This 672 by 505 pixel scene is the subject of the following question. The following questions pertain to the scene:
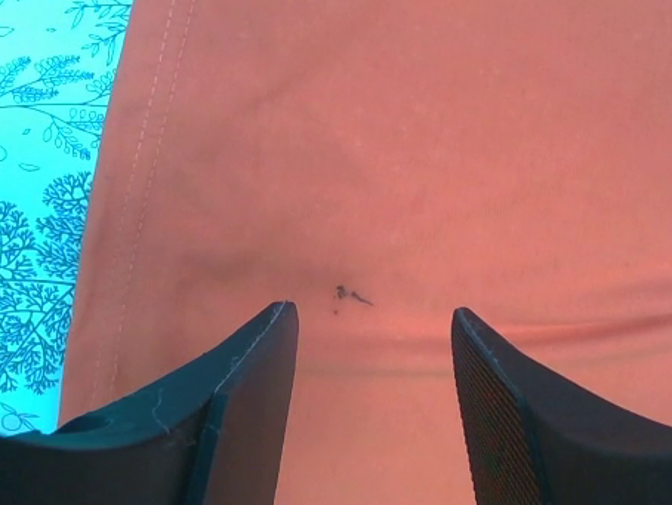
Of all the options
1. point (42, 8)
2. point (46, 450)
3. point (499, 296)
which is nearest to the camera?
point (46, 450)

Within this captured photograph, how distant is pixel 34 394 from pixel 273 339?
14.0 cm

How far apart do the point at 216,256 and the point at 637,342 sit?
17.3 cm

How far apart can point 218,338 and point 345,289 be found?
5.1 cm

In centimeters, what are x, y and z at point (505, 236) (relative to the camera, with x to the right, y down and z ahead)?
(6.6, -0.6, 22.0)

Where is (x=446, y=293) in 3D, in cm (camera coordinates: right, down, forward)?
(4.3, 1.6, 22.3)

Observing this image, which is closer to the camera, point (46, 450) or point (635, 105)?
point (46, 450)

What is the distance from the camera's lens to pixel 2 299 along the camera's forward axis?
21.1 centimetres

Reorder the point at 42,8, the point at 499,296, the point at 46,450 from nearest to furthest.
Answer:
the point at 46,450
the point at 42,8
the point at 499,296

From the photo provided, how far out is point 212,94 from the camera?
0.204 m

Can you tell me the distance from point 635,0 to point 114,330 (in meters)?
0.228

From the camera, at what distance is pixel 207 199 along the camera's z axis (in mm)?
210

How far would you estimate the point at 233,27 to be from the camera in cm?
20.1

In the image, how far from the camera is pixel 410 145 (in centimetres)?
21.2

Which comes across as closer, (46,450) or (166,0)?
(46,450)

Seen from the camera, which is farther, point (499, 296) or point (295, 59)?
point (499, 296)

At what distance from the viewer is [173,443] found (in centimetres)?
6.6

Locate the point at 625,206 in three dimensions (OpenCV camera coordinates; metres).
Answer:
(0.115, -0.018, 0.222)

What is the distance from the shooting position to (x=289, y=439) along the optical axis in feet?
0.747

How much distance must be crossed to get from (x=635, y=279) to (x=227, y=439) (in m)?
0.198

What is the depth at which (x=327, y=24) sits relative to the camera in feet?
0.665

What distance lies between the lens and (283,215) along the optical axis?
213 mm

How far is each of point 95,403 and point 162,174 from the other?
89mm
